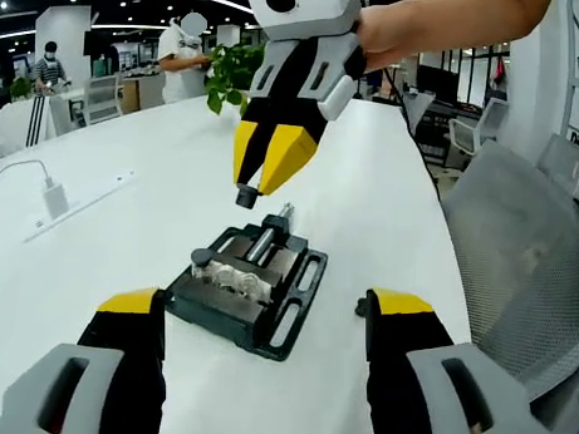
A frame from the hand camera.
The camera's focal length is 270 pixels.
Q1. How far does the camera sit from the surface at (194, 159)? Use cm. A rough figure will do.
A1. 56 cm

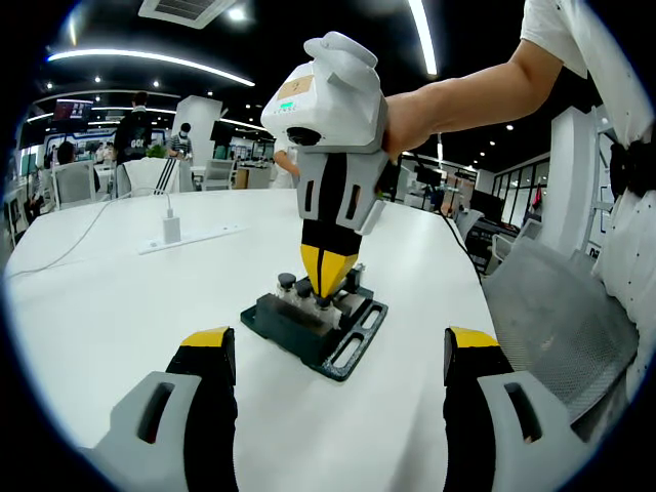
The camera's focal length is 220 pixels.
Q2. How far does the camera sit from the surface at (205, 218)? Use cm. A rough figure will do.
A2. 55 cm

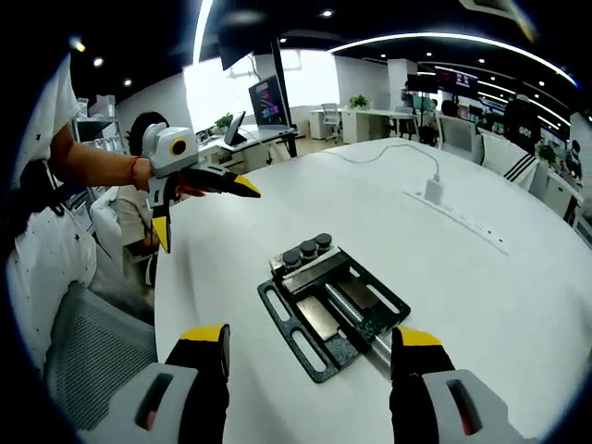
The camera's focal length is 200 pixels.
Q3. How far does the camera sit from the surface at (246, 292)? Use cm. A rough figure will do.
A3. 26 cm

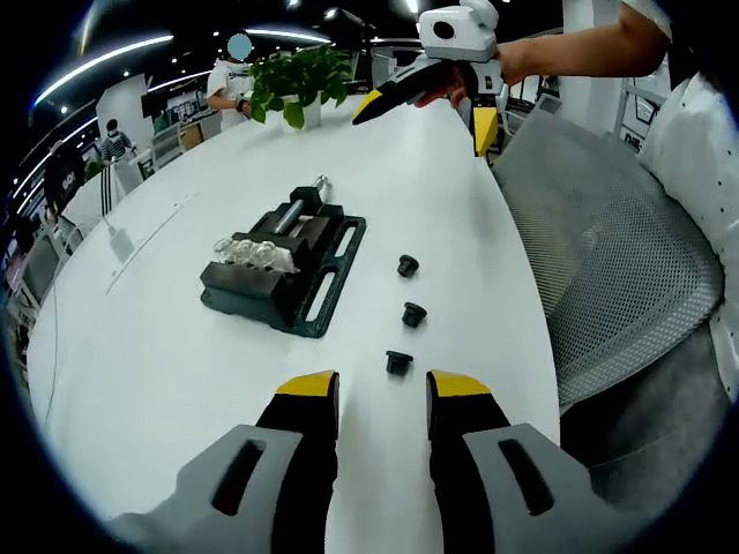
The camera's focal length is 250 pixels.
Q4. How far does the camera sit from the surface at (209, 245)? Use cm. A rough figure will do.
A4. 26 cm

